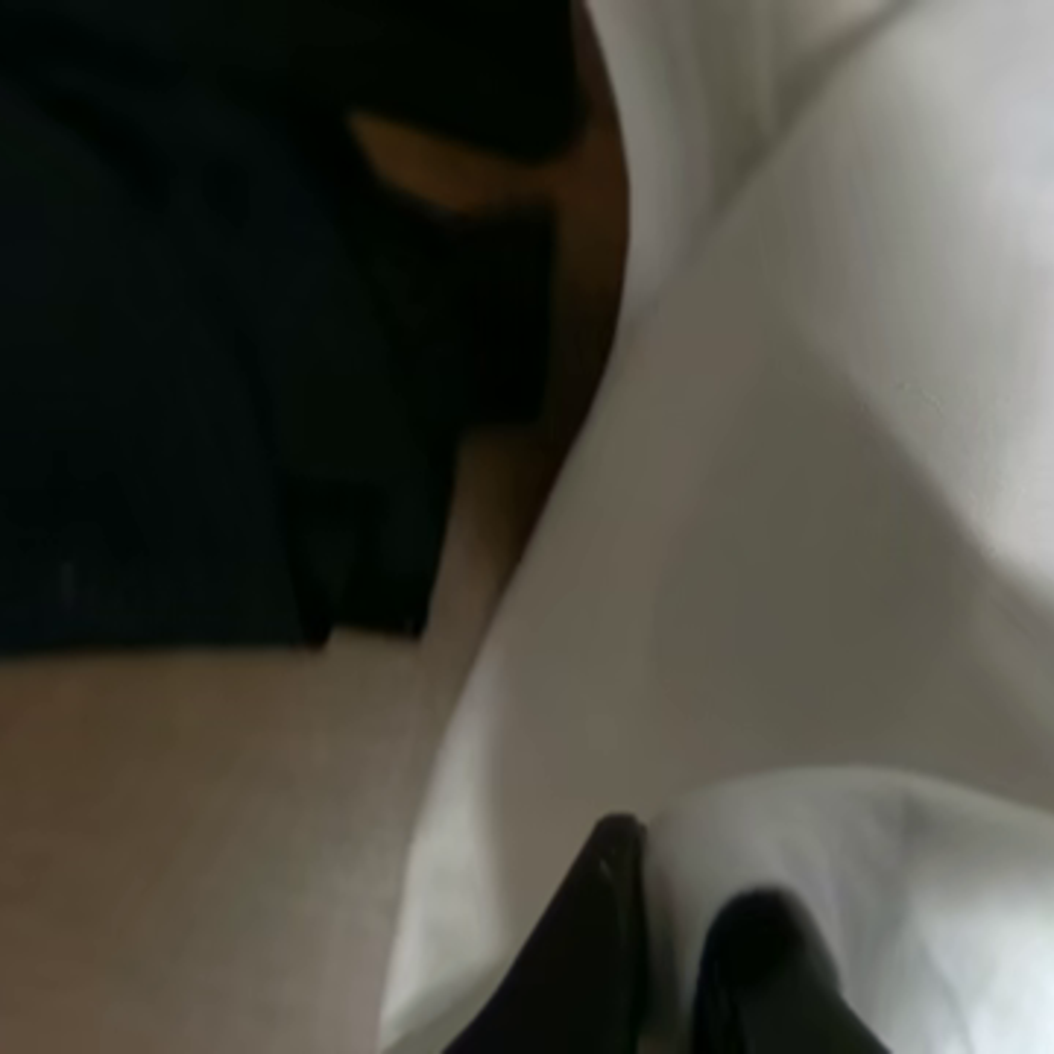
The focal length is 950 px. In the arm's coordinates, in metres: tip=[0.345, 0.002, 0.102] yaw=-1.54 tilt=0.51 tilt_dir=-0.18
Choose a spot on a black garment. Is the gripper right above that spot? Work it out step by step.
Black garment: pixel (118, 349)
Where the gripper would land: (605, 712)
Error right in the image ≈ -0.089 m
Error up in the image ≈ 0.069 m
Image right, in the arm's axes = (cos(yaw), sin(yaw)) = (cos(-1.54), sin(-1.54)) = (0.031, -1.000)
Image up, in the arm's axes = (-sin(yaw), cos(yaw)) = (1.000, 0.031)
Move = error right · image right + error up · image up = -0.089 · (0.031, -1.000) + 0.069 · (1.000, 0.031) = (0.066, 0.091) m
New position = tip + move = (0.345, 0.002) + (0.066, 0.091) = (0.411, 0.093) m
Distance to move = √(0.066² + 0.091²) = 0.112 m
Lined up (within 0.02 m)? 0.112 ≥ 0.02, so no
